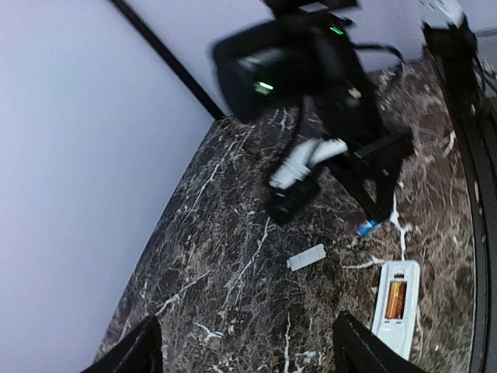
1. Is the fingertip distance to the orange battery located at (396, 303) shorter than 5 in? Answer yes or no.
No
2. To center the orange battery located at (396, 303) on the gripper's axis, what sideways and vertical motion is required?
Right: 6.7 in, then down: 5.1 in
